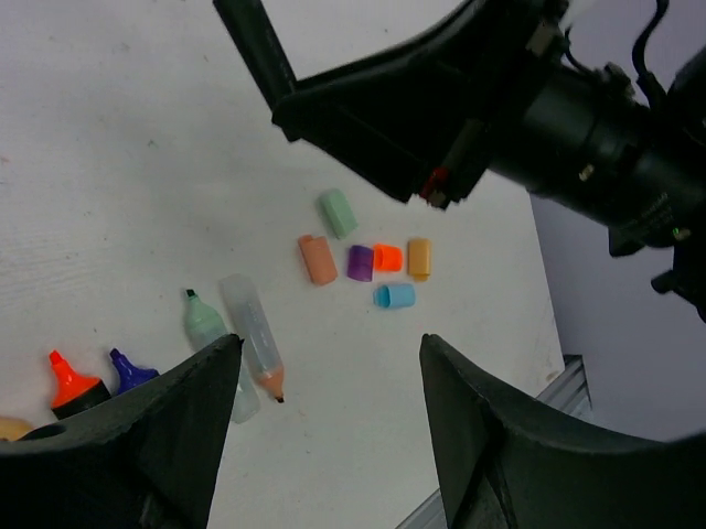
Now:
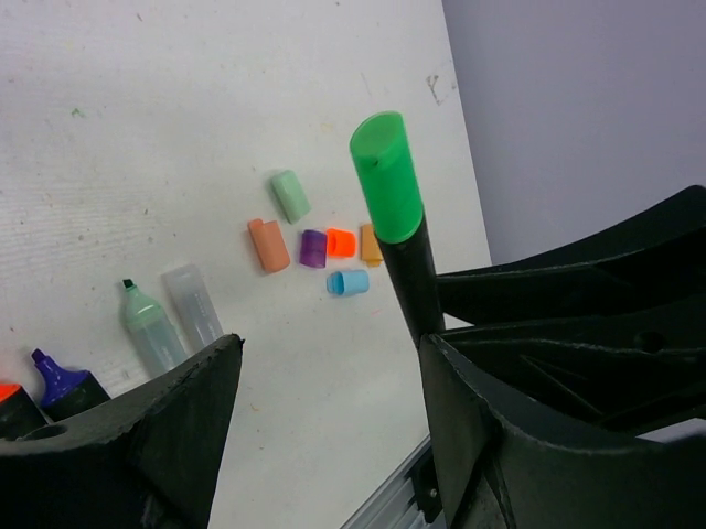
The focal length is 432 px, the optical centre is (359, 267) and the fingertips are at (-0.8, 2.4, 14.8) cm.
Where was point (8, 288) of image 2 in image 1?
[93, 294]
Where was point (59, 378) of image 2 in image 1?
[131, 374]
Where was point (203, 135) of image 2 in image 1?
[259, 159]
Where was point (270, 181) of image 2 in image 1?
[320, 199]
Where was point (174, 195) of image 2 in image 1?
[232, 213]
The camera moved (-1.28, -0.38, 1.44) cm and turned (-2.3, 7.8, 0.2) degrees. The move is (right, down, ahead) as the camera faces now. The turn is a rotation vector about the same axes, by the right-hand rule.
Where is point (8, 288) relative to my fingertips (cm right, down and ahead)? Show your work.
In image 1: (93, 294)
Lens distortion: small
With the camera's turn undone = (93, 294) rotated by (2.3, -7.8, -0.2) degrees = (5, 280)
Parallax in y = 280 - 288 = -8 px, too small to triangulate
Estimated depth: about 22.5 cm
Right of the camera: about -18.6 cm
Down from the camera: about 1.1 cm
From the fingertips = (right, down, depth) - fingertips = (-18.6, 1.1, 22.5) - (-0.8, 2.4, 14.8) = (-17.8, -1.3, 7.7) cm
Would the fingertips close on that exact spot? no
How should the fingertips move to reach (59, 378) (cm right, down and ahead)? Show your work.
In image 1: (131, 374)
Lens distortion: small
With the camera's turn undone = (131, 374) rotated by (2.3, -7.8, -0.2) degrees = (53, 365)
Parallax in y = 365 - 378 = -13 px
Pixels from centre = 365 - 267 = 98 px
Depth = (focal length * move down - pixels from centre * move ahead) / parallax = (432 * (-0.38) - 98 * 1.44) / (-13) = (-164.16 - 141.12) / (-13) = -305.28 / (-13) = 23.5 cm
Right of the camera: about -16.6 cm
Down from the camera: about 6.1 cm
From the fingertips = (right, down, depth) - fingertips = (-16.6, 6.1, 23.5) - (-0.8, 2.4, 14.8) = (-15.8, 3.7, 8.7) cm
Would the fingertips close on that exact spot? no
